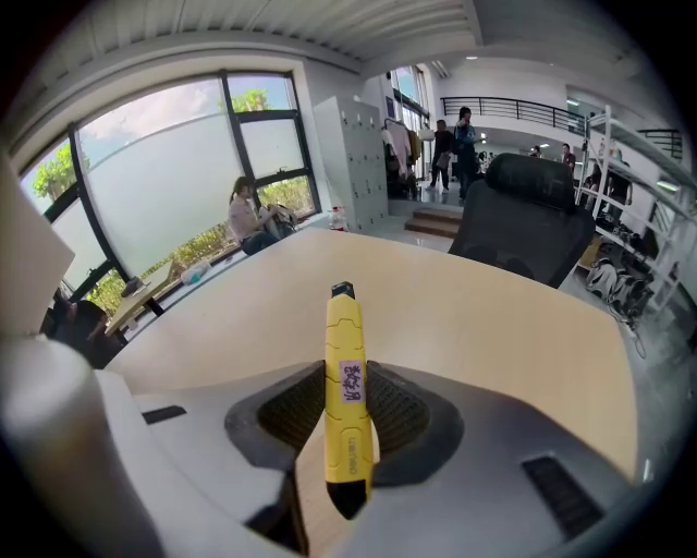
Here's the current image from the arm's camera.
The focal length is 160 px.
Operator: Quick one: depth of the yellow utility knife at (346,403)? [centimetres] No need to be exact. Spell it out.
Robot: nine centimetres
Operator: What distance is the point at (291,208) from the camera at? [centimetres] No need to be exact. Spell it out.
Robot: one hundred ninety-eight centimetres
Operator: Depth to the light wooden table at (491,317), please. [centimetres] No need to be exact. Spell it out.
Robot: eighteen centimetres
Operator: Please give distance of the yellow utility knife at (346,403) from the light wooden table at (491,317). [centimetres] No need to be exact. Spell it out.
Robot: twenty-one centimetres
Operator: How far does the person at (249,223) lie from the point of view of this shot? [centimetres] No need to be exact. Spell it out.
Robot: one hundred thirty-four centimetres
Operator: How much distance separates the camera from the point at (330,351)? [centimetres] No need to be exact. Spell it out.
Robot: ten centimetres
